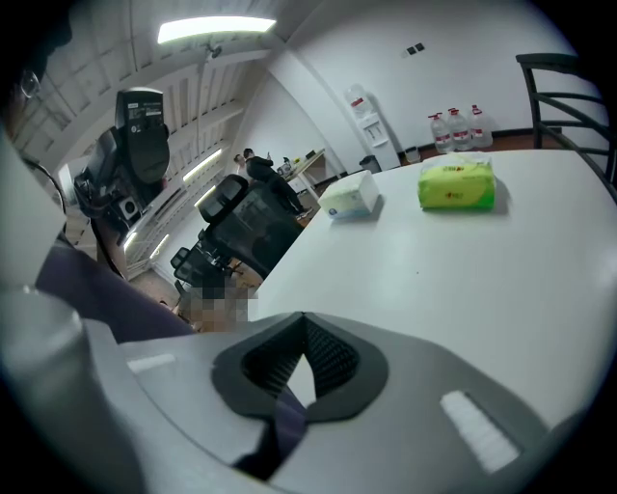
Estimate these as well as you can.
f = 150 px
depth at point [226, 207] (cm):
86.3
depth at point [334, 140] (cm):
213.1
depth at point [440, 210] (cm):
21.1
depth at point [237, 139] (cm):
325.9
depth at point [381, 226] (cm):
28.9
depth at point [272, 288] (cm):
39.7
